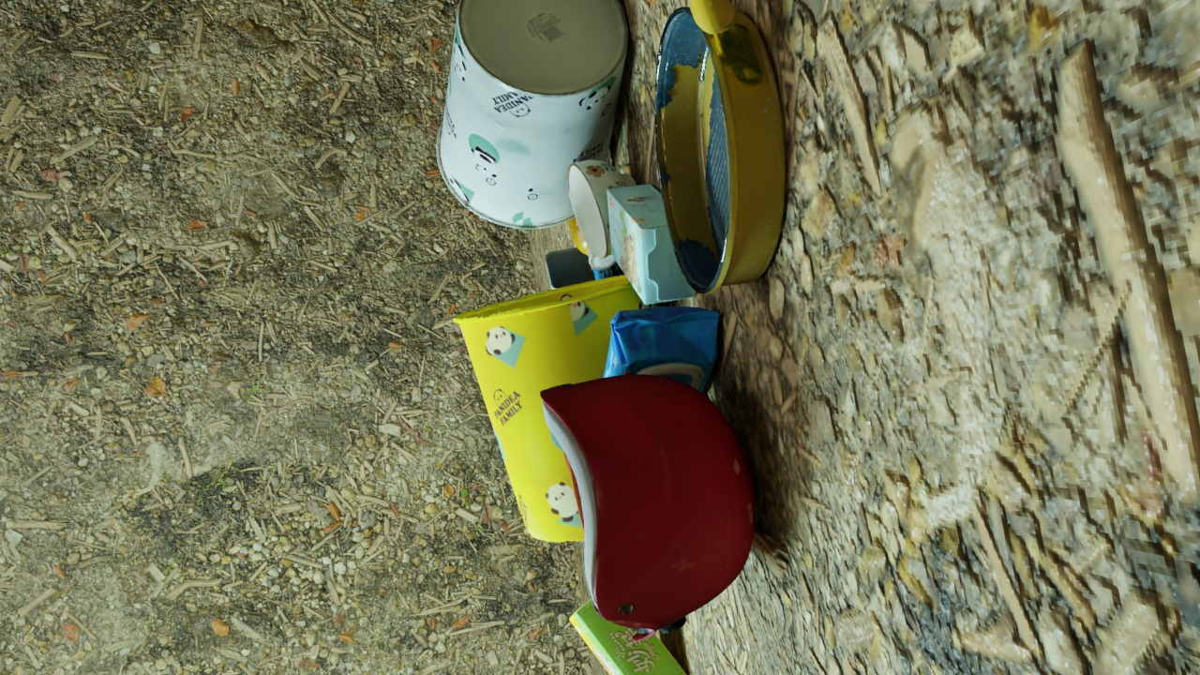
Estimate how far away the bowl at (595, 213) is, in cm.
98.8
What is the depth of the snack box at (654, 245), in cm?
84.8
